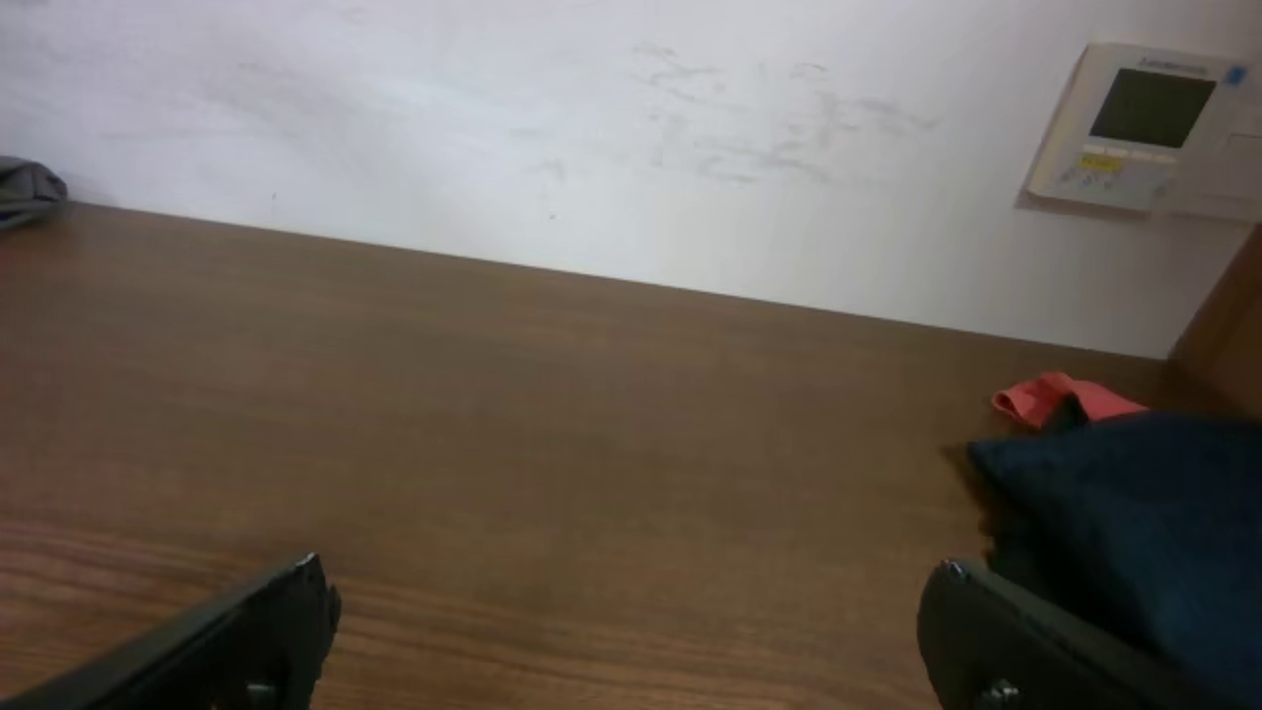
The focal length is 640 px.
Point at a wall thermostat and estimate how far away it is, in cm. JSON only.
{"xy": [1142, 129], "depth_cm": 52.0}
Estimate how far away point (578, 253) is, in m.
0.62
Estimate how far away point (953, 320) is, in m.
0.63
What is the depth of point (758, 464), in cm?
40.3
